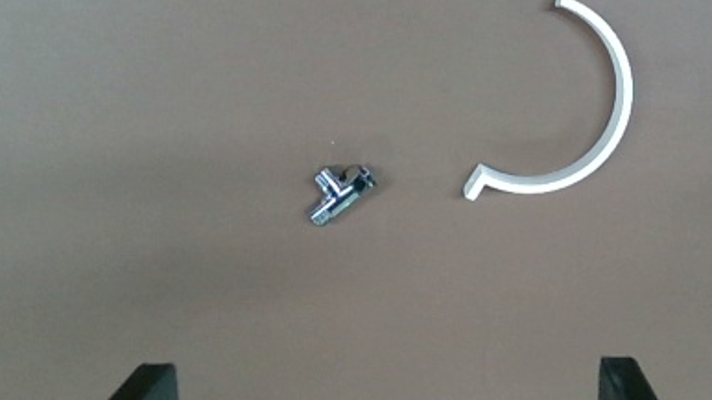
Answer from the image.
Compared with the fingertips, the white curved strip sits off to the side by 4.5 cm to the right.
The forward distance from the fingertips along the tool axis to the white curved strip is 40.5 cm.
